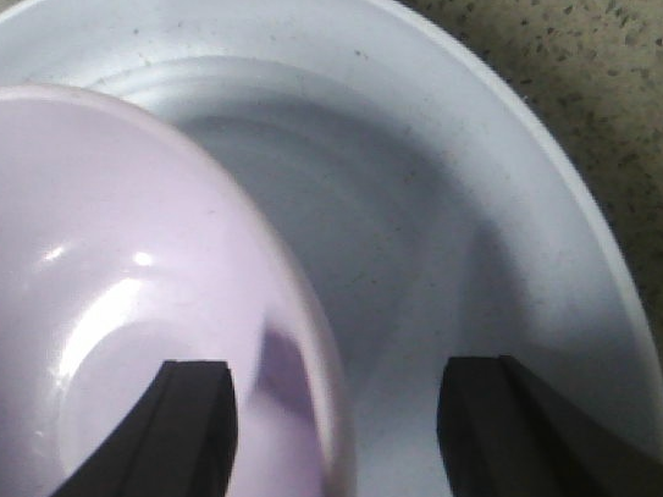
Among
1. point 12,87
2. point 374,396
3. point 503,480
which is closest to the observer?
point 503,480

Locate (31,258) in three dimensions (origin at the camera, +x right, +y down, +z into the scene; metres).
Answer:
(-0.074, 0.002, 0.151)

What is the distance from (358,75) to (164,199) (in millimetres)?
55

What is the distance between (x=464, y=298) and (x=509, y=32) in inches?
2.73

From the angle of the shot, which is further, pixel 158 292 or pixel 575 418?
pixel 158 292

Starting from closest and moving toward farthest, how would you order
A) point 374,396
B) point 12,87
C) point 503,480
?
point 503,480 < point 12,87 < point 374,396

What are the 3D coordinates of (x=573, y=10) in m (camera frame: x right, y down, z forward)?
(0.060, -0.059, 0.150)

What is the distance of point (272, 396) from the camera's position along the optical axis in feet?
0.47

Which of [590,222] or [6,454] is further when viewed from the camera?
[6,454]

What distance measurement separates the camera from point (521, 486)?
77 mm

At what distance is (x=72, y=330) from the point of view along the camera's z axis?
16.0 centimetres

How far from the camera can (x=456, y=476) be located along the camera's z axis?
98 mm

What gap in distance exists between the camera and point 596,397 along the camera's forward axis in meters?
0.12

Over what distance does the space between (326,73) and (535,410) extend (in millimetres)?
95

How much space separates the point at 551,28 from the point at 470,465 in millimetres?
111

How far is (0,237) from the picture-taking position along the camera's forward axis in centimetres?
14.5

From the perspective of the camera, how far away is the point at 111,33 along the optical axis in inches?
6.60

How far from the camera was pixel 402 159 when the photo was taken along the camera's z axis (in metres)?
0.15

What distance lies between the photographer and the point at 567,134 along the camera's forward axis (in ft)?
0.48

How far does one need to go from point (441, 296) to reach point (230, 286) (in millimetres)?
50

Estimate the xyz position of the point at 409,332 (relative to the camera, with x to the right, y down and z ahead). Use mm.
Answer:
(19, 20, 144)

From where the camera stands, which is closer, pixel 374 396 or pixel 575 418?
pixel 575 418

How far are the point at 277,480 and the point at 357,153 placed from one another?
80mm
